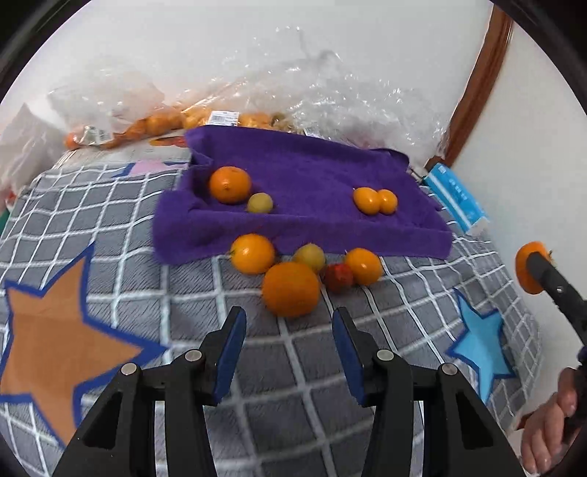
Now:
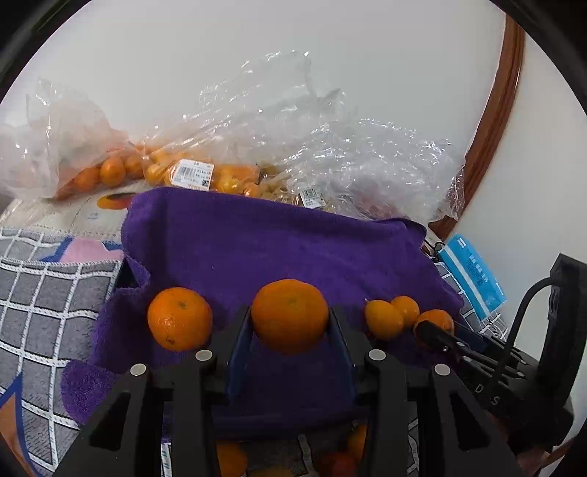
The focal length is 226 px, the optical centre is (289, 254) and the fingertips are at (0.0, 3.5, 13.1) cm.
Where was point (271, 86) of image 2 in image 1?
[276, 54]
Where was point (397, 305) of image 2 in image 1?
[380, 194]
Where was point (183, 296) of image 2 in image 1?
[234, 169]
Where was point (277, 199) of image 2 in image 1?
[288, 132]
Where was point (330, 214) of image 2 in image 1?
[326, 141]
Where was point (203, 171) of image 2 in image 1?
[230, 117]
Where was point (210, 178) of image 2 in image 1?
[237, 121]
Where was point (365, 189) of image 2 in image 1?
[353, 125]
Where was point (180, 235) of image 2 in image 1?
[222, 152]
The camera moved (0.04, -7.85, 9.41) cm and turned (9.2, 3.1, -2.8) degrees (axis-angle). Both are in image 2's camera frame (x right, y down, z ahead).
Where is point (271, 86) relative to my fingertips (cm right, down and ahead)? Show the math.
Same point in image 1: (276, 54)
Lens distortion: too large to triangulate
Estimated depth ≈ 22.8 cm
Right of the camera ≈ -2.3 cm
Down from the camera ≈ -21.4 cm
Offset = (right, down, depth) - fingertips = (-2.3, -21.4, 22.8) - (0.0, 3.5, 13.1) = (-2.3, -24.9, 9.7) cm
If I closed now, would that point be between the fingertips? no
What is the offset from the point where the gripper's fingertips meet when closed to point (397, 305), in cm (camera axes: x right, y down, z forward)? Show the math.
Same point in image 1: (380, 194)
Lens distortion: too large to triangulate
Estimated depth ≈ 19.4 cm
Right of the camera ≈ 10.3 cm
Down from the camera ≈ 4.9 cm
Offset = (right, down, depth) - fingertips = (10.3, 4.9, 19.4) - (0.0, 3.5, 13.1) = (10.3, 1.4, 6.3) cm
If I closed now, would that point be between the fingertips? no
